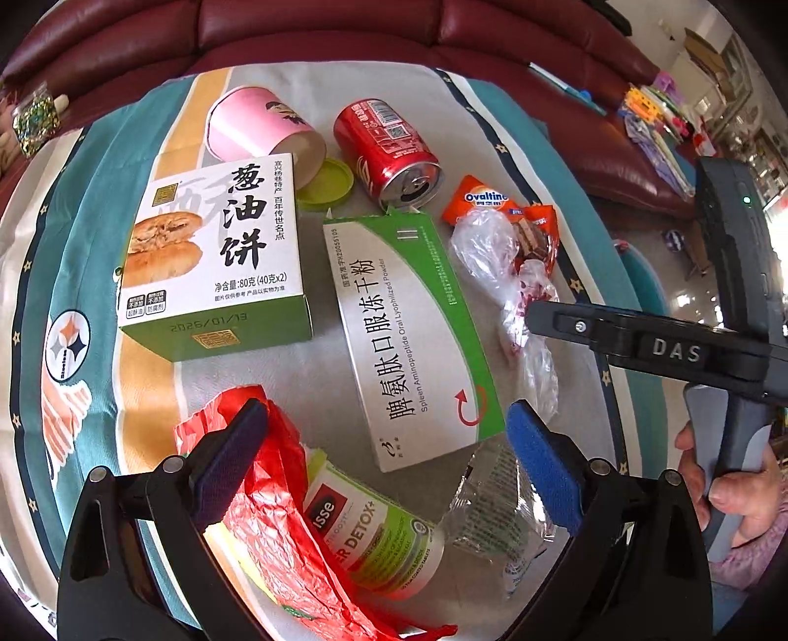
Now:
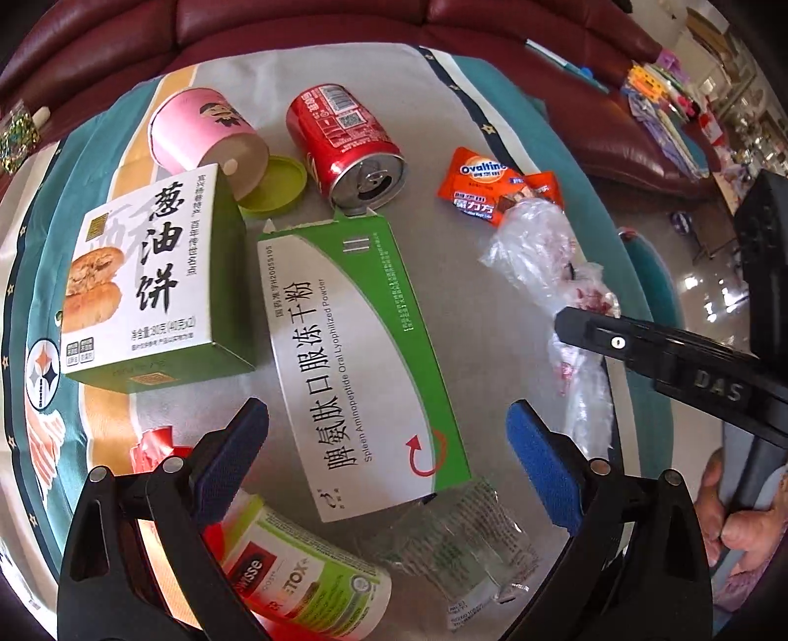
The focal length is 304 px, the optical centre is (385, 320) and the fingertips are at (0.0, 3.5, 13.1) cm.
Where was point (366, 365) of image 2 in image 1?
[421, 329]
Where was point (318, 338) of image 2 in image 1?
[381, 305]
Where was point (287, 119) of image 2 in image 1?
[335, 126]
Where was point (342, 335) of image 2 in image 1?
[401, 304]
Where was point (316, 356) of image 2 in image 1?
[380, 320]
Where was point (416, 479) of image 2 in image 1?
[464, 428]
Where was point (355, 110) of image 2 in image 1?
[400, 124]
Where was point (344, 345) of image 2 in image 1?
[403, 312]
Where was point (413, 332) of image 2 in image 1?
[456, 306]
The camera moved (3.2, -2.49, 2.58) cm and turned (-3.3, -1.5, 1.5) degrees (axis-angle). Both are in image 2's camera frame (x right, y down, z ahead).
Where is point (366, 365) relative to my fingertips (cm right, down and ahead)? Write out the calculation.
Match in image 1: (421, 329)
Lens distortion: small
Without the rotation = (421, 329) rotated by (3.3, 1.5, -1.5) degrees = (429, 310)
Disparity in x = 429 - 366 = 63 px
Pixels from centre = 429 - 385 = 44 px
Depth = (focal length · move right - pixels from centre · move ahead) / disparity = (304 · 3.2 - 44 · 2.58) / 63 = (972.8 - 113.52) / 63 = 859.28 / 63 = 13.6 cm
Right of the camera = (x - centre x) · depth / focal length = (366 - 385) · 13.6 / 304 = -0.8 cm
Down from the camera = (y - centre y) · depth / focal length = (365 - 320) · 13.6 / 304 = 2.0 cm
Offset = (right, down, depth) - fingertips = (-0.8, 2.0, 13.6) - (0.0, 3.5, 13.1) = (-0.8, -1.5, 0.5) cm
Between the fingers? maybe
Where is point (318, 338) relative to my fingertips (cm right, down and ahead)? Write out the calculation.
Match in image 1: (381, 305)
Lens distortion: small
Without the rotation = (381, 305) rotated by (3.3, 1.5, -1.5) degrees = (388, 287)
Disparity in x = 388 - 318 = 70 px
Pixels from centre = 388 - 385 = 3 px
Depth = (focal length · move right - pixels from centre · move ahead) / disparity = (304 · 3.2 - 3 · 2.58) / 70 = (972.8 - 7.74) / 70 = 965.06 / 70 = 13.8 cm
Right of the camera = (x - centre x) · depth / focal length = (318 - 385) · 13.8 / 304 = -3.0 cm
Down from the camera = (y - centre y) · depth / focal length = (338 - 320) · 13.8 / 304 = 0.8 cm
Offset = (right, down, depth) - fingertips = (-3.0, 0.8, 13.8) - (0.0, 3.5, 13.1) = (-3.0, -2.7, 0.7) cm
Between the fingers? no
